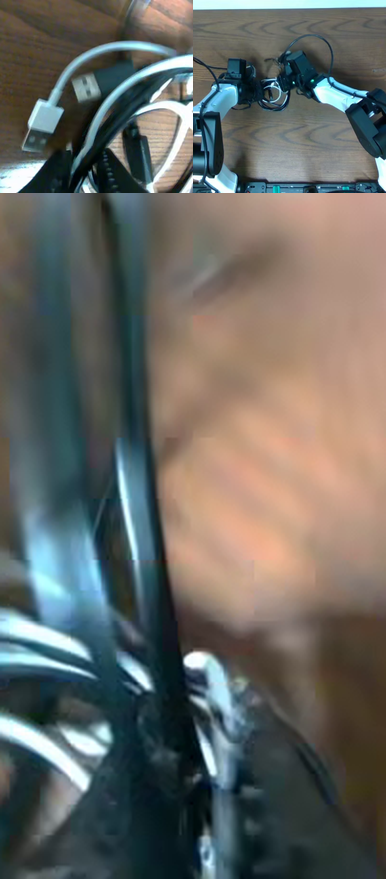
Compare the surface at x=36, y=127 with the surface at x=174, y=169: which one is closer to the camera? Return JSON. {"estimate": "surface at x=36, y=127"}
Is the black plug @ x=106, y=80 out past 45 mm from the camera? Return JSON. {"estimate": true}
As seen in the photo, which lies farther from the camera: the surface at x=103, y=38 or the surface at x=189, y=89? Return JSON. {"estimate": "surface at x=189, y=89"}
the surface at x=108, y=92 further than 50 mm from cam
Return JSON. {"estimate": true}
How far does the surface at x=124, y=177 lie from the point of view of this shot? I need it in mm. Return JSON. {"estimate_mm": 65}
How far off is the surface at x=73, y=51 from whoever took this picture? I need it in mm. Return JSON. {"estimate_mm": 91}
